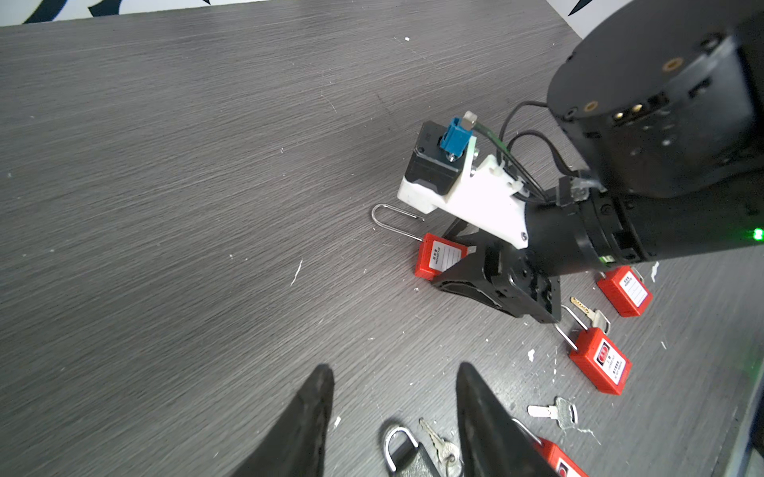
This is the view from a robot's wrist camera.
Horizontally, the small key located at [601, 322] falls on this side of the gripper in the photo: right
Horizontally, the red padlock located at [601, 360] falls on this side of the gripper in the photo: right
